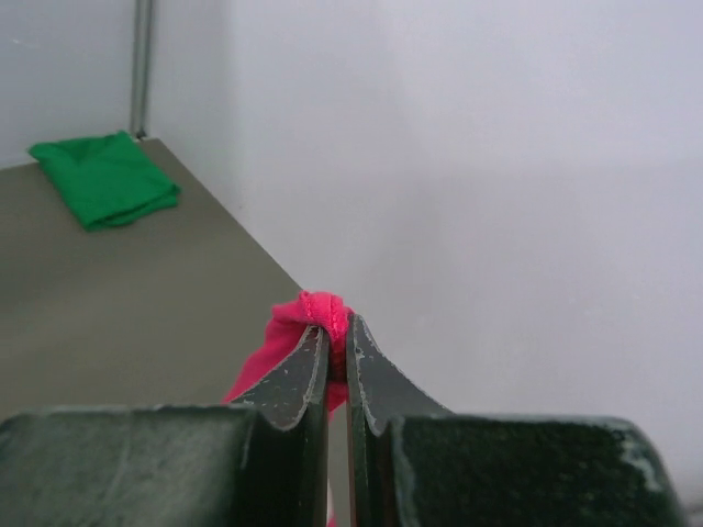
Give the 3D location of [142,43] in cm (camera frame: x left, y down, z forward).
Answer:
(42.0, -44.9, 85.4)

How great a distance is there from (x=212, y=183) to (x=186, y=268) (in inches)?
8.96

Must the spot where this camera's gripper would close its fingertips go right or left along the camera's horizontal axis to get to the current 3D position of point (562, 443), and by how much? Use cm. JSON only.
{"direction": "right", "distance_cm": 2.0}

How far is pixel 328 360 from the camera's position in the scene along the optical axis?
0.334ft

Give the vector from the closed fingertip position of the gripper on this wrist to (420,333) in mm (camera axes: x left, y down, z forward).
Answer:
(-121, 93, 588)

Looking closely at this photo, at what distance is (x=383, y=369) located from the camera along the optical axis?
9.6cm

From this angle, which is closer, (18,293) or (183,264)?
(18,293)

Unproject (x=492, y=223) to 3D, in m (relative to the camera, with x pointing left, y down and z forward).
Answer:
(-0.191, -0.059, 0.581)

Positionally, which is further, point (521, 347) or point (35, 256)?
point (35, 256)

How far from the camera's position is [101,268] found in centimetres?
73.3

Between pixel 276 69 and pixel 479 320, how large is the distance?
1.696ft

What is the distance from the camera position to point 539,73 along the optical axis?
47.7 centimetres

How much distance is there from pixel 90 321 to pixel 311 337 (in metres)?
0.683

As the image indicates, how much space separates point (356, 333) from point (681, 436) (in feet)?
2.032

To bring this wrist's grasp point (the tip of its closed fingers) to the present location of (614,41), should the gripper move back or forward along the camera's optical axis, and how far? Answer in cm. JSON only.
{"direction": "forward", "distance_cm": 27.7}

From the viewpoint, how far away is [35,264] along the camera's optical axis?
2.265 ft

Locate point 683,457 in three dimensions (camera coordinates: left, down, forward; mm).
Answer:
(-428, 245, 548)

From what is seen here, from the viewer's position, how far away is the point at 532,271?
57.5 centimetres

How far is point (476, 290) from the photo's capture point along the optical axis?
638 mm

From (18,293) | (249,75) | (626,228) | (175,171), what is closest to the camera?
(626,228)

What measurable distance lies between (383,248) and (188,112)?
0.520m

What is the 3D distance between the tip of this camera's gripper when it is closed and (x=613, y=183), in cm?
45.6

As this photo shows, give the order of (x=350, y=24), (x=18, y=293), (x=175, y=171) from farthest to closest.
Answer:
1. (x=175, y=171)
2. (x=18, y=293)
3. (x=350, y=24)

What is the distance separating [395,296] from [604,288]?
319mm

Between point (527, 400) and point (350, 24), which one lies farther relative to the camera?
point (527, 400)

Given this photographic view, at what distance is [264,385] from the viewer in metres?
0.086

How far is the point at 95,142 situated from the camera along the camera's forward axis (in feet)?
2.838
